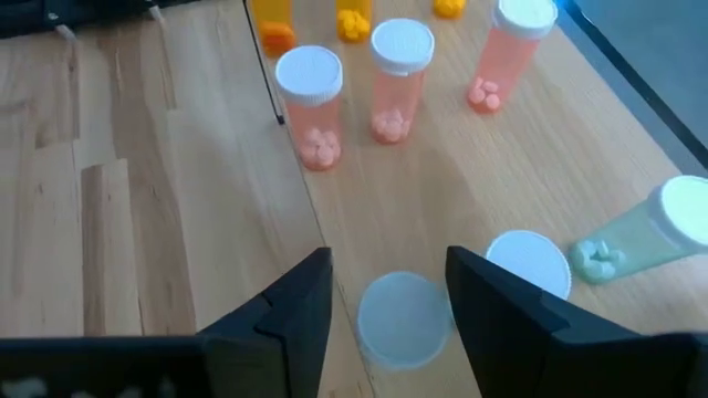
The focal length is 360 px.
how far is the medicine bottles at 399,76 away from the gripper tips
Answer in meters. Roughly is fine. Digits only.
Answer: 0.08
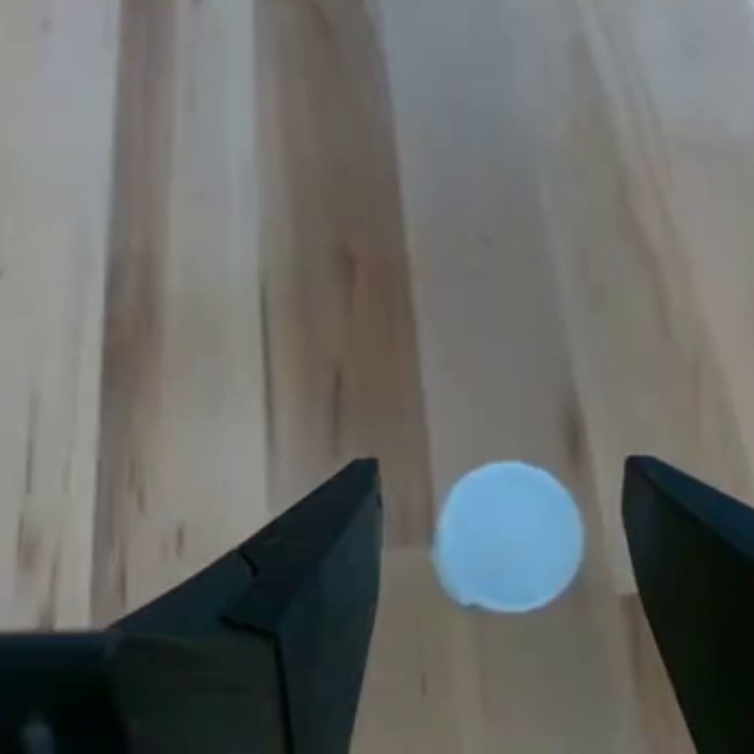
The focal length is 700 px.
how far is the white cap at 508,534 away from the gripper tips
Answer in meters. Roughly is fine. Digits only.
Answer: 0.02
